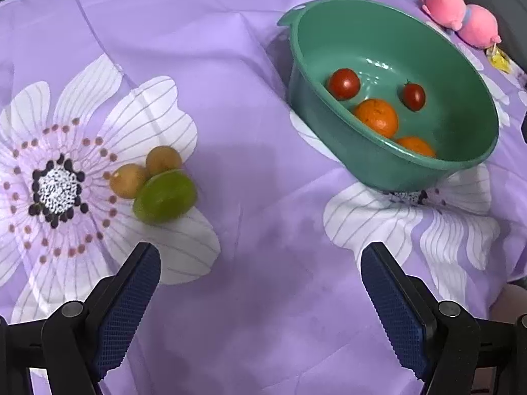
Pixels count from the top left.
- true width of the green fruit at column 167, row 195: 3.1 cm
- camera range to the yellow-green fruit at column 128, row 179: 20.1 cm
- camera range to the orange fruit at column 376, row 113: 25.4 cm
